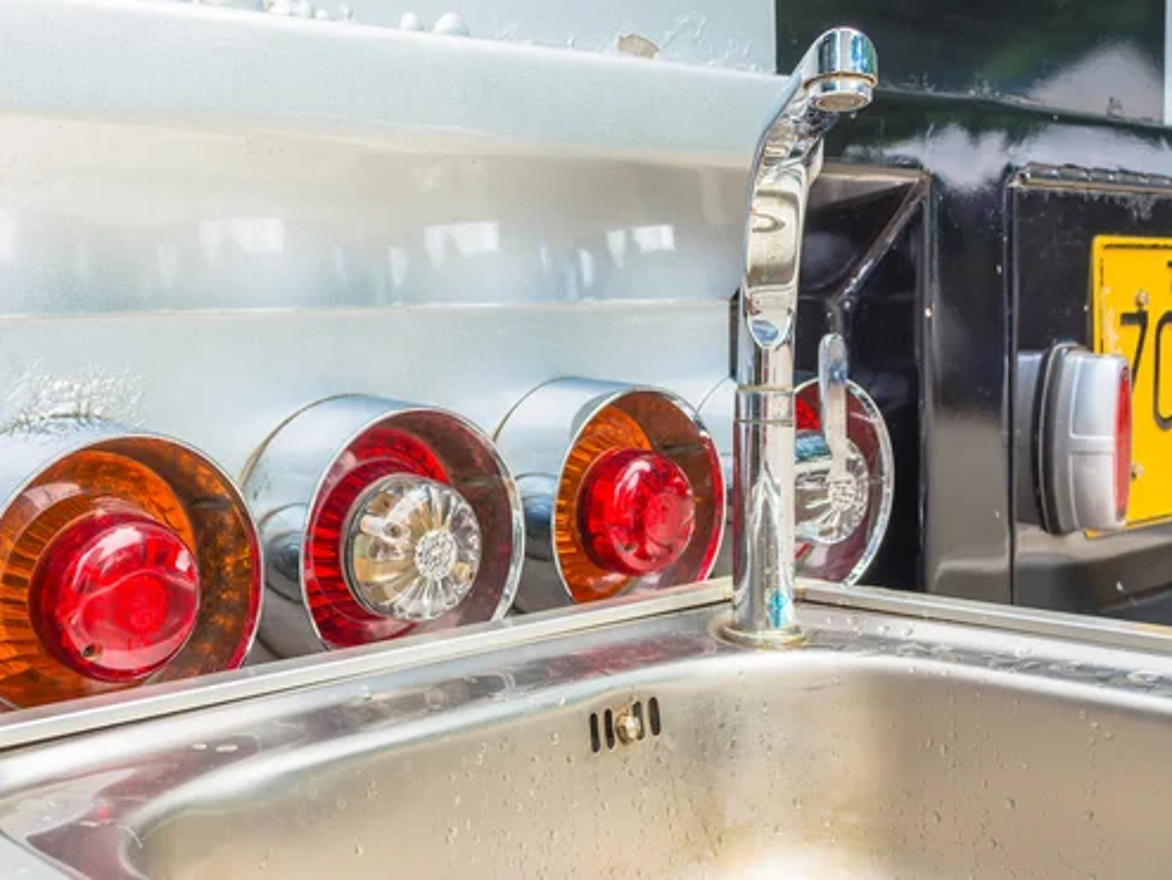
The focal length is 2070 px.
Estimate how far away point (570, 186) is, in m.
1.147
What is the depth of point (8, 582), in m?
0.915
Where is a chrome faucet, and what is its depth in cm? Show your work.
Pixel: (776, 338)
Endpoints: (753, 641), (819, 39)
Size in pixels = √((819 − 753)² + (641 − 39)²) = 606 px
Physical size ≈ 28.9 cm
Depth = focal length × physical size / size in pixels = 2070 × 28.9 / 606 = 98.7 cm
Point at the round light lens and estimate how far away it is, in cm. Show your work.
Pixel: (115, 594)
Endpoints: (84, 674), (145, 515)
Size in pixels = √((145 − 84)² + (674 − 515)²) = 170 px
Physical size ≈ 7.4 cm
Depth = focal length × physical size / size in pixels = 2070 × 7.4 / 170 = 90.1 cm
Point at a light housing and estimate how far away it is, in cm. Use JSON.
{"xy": [84, 568], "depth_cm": 89.2}
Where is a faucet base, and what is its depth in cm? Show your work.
Pixel: (758, 636)
Endpoints: (712, 629), (805, 641)
Size in pixels = √((805 − 712)² + (641 − 629)²) = 94 px
Physical size ≈ 4.6 cm
Depth = focal length × physical size / size in pixels = 2070 × 4.6 / 94 = 101.3 cm
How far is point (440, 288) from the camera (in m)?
1.129
